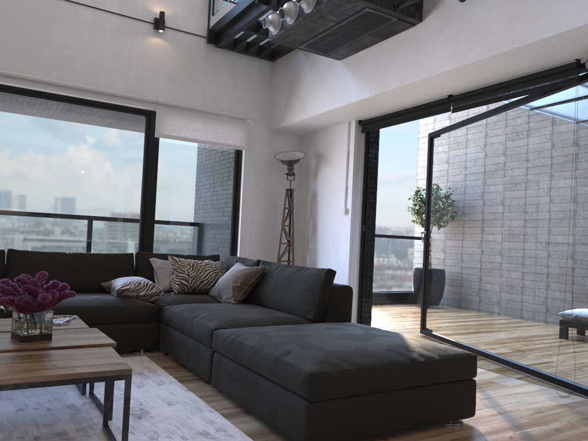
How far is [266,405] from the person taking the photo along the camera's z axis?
229cm

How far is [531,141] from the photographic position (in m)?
3.82

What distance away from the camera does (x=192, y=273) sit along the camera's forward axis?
4.21m

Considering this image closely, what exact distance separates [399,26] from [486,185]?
1513 millimetres

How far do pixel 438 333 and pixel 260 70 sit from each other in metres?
3.27

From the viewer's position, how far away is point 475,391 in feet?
8.22

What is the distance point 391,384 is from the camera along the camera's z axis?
2215 millimetres

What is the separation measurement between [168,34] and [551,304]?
4108 mm

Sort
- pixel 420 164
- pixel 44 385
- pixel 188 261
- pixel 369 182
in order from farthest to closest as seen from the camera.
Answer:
pixel 420 164, pixel 369 182, pixel 188 261, pixel 44 385

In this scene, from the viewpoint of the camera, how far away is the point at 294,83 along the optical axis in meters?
5.18

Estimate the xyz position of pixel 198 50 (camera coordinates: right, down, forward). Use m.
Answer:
(-0.96, -1.70, 5.17)

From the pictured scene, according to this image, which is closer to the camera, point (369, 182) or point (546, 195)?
point (546, 195)

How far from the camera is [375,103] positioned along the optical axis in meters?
4.33

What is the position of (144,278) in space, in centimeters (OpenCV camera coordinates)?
(-118, 46, 404)

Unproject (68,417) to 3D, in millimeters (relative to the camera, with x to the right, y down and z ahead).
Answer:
(-1027, 894, 2318)

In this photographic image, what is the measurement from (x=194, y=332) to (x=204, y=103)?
283cm

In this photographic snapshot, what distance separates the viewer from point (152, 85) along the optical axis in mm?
4922

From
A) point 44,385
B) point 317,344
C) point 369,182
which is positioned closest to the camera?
point 44,385

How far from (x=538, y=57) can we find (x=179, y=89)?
3.26 m

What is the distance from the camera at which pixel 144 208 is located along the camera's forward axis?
4933 millimetres

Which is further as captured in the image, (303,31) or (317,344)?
(303,31)

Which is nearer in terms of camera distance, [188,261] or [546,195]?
[546,195]

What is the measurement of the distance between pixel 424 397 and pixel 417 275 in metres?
5.44
